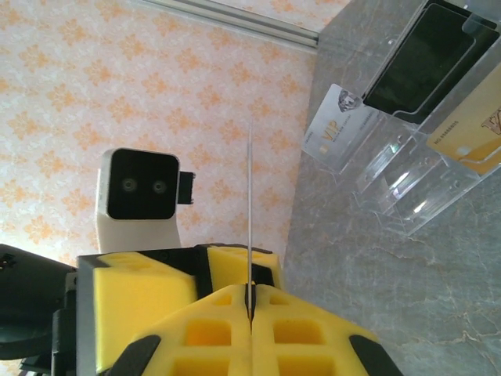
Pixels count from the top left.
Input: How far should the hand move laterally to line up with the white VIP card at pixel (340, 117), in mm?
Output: 91 millimetres right
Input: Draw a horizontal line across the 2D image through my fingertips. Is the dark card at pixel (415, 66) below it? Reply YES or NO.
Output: NO
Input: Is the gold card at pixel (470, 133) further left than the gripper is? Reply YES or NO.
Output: NO
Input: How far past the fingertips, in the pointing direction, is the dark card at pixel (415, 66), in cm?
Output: 19.1 centimetres
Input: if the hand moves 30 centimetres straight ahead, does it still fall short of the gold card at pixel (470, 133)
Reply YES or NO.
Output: NO
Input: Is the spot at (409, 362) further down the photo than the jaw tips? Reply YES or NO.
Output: YES
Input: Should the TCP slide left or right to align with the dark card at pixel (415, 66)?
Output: right
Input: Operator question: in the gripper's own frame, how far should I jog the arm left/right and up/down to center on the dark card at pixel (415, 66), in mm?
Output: 129 millimetres right, then 51 millimetres up
